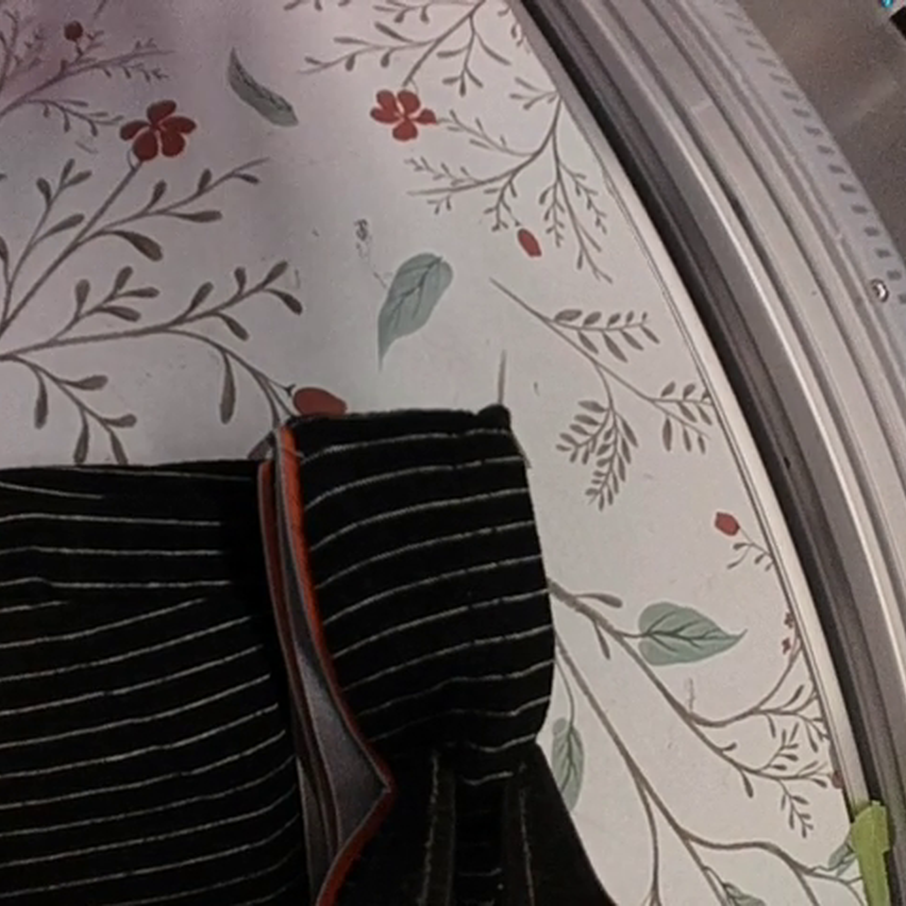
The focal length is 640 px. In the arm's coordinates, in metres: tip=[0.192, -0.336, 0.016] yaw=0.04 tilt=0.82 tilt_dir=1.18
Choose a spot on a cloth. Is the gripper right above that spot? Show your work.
Cloth: pixel (89, 737)
Spot straight below the gripper: (434, 747)
Offset right in the picture ≈ -0.060 m
Offset up in the picture ≈ 0.003 m
Picture right, in the arm's axes = (cos(yaw), sin(yaw)) = (cos(0.04), sin(0.04)) = (0.999, 0.040)
Picture up, in the arm's axes = (-sin(yaw), cos(yaw)) = (-0.040, 0.999)
Move = offset right · picture right + offset up · picture up = -0.060 · (0.999, 0.040) + 0.003 · (-0.040, 0.999) = (-0.060, 0.001) m
New position = tip + move = (0.192, -0.336) + (-0.060, 0.001) = (0.132, -0.335) m
Length of the move = √((-0.060)² + 0.001²) = 0.060 m
Lined up (within 0.02 m)? 0.060 ≥ 0.02, so no
